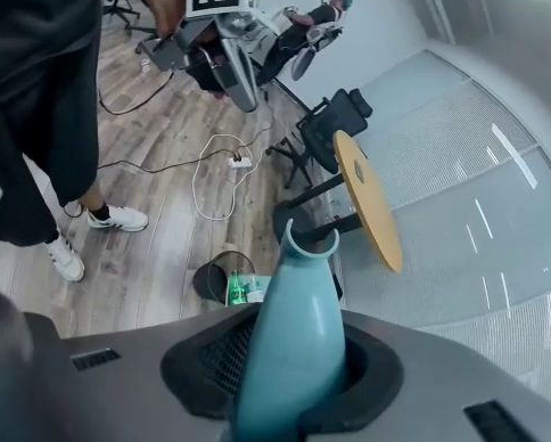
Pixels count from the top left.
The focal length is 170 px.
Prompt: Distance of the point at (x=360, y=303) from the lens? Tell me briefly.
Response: Approximately 142.5 centimetres.

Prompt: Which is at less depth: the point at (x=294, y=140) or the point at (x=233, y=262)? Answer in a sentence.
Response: Pretty sure it's the point at (x=233, y=262).

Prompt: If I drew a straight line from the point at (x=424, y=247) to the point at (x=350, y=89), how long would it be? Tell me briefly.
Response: ~270.0 centimetres

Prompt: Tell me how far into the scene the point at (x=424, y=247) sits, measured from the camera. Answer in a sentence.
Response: Its depth is about 114.3 centimetres.

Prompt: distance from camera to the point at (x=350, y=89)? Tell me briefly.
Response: Close to 230.3 centimetres.

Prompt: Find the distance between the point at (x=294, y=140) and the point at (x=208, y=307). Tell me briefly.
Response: Best guess: 205.6 centimetres.

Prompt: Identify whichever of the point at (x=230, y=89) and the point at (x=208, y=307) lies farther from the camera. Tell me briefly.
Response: Looks like the point at (x=208, y=307).

